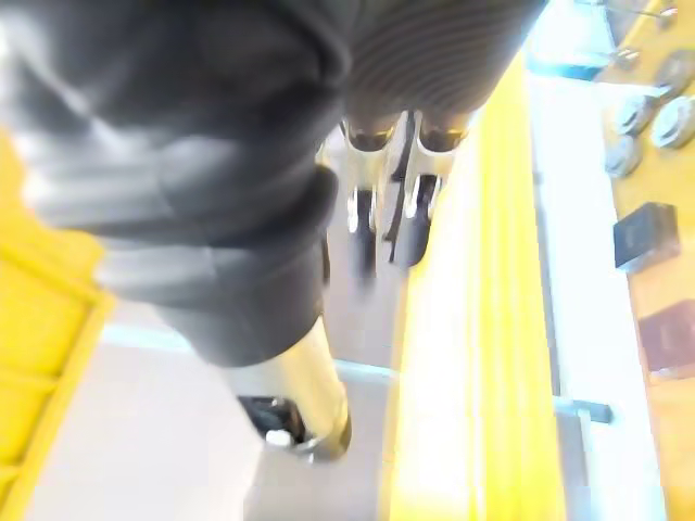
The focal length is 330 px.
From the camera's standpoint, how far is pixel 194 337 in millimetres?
86

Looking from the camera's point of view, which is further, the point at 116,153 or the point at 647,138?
the point at 647,138

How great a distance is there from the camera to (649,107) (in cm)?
64.3

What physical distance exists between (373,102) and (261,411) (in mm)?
98

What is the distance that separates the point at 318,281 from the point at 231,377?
0.04m

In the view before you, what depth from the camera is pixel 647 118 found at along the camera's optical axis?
0.64 m

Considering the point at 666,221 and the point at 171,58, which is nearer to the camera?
the point at 171,58

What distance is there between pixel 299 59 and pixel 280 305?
0.05m

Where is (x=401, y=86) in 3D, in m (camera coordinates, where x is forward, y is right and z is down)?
(0.080, 0.015, -0.045)

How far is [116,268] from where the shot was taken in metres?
0.06

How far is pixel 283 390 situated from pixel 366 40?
0.297 ft

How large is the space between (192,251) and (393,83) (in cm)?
6.0

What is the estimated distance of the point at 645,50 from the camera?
0.68 m

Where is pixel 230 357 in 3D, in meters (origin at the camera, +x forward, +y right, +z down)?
(0.089, -0.030, 0.023)

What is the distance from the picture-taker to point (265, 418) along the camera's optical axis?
11.2 cm

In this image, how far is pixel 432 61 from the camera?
70mm

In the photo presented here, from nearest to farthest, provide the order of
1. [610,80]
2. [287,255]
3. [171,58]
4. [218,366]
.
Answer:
[171,58], [287,255], [218,366], [610,80]

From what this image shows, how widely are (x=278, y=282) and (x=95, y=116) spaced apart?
39mm

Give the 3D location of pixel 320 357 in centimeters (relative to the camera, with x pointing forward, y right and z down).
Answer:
(10.3, -0.6, 2.7)

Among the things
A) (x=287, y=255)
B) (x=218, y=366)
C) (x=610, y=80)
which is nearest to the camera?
(x=287, y=255)

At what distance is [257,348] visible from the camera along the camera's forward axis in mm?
85

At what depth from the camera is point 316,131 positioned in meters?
0.05

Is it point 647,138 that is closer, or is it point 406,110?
point 406,110
